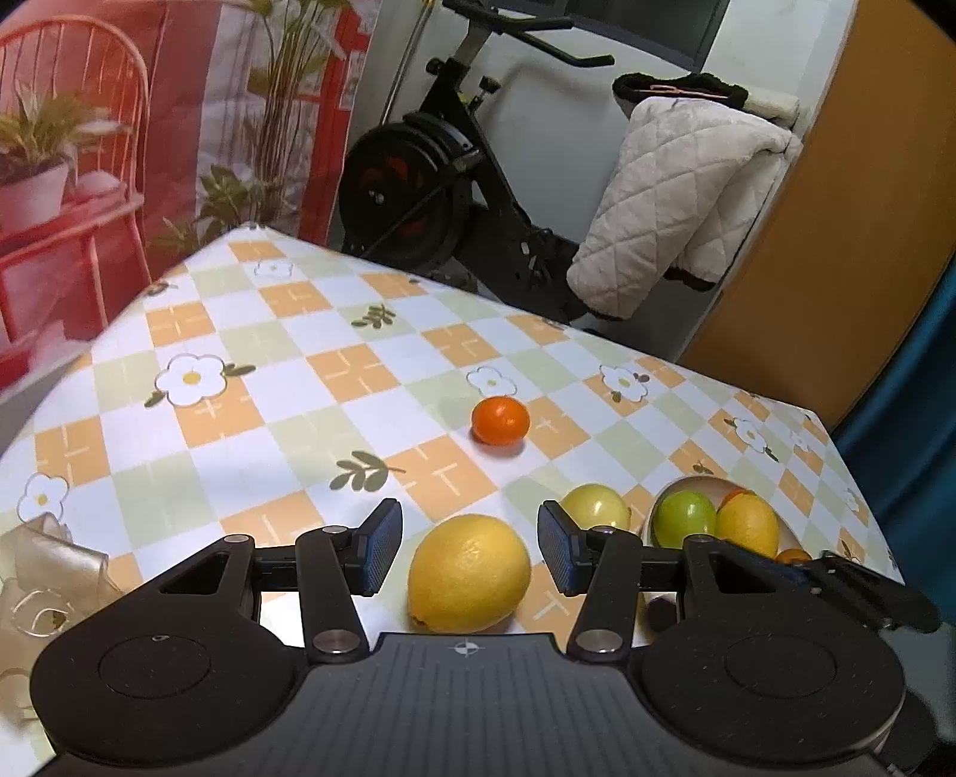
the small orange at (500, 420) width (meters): 0.041
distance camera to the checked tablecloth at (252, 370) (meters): 0.296
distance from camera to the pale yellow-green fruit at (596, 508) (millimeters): 246
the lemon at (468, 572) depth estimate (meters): 0.186
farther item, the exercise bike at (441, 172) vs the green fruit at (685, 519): exercise bike
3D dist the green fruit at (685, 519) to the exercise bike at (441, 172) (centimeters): 104.5
